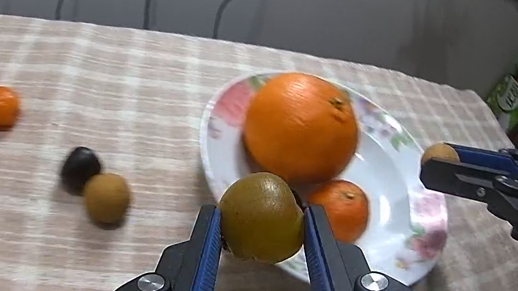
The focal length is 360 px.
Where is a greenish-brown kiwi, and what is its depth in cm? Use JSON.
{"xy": [263, 217], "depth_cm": 11.4}
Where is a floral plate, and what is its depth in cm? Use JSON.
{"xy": [392, 203], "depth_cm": 24.1}
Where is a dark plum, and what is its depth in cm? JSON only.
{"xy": [80, 169], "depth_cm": 16.9}
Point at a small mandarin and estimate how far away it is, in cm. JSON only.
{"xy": [342, 206], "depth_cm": 18.8}
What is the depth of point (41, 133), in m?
0.192
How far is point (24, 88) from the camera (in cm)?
20.8
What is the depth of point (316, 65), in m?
0.369
